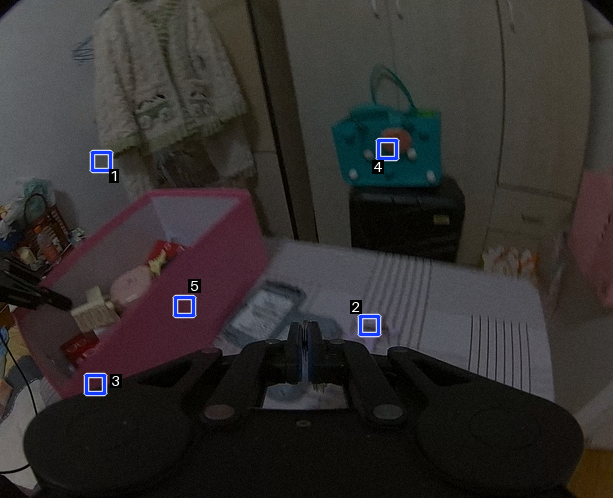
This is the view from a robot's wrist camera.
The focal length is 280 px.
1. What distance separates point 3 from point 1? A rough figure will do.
1536 millimeters
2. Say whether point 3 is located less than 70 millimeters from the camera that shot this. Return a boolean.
false
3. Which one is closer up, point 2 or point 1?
point 2
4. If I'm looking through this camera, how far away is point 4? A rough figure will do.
711 millimeters
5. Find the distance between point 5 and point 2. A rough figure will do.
184 millimeters
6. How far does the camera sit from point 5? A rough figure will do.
246 millimeters
